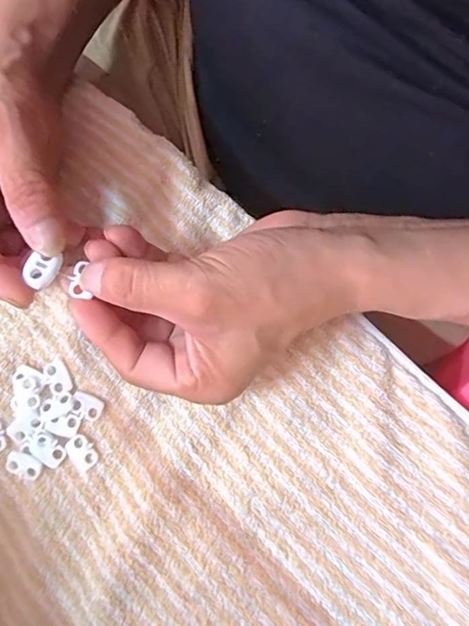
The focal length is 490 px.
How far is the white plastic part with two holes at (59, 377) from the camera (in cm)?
27.3
